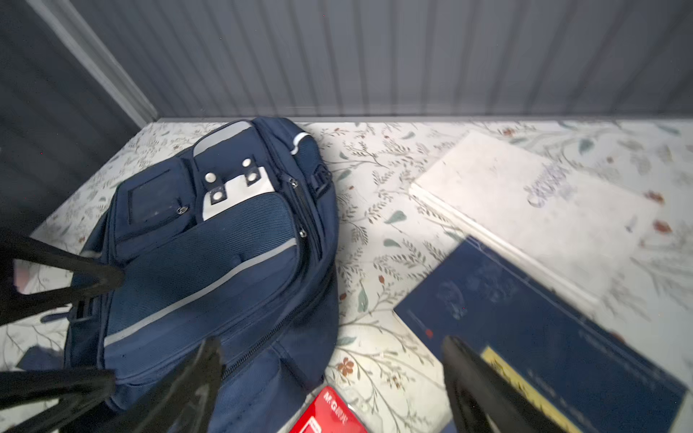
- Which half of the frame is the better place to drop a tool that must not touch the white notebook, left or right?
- left
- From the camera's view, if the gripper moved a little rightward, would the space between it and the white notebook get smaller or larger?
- smaller
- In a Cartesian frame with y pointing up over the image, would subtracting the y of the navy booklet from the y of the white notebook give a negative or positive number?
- positive
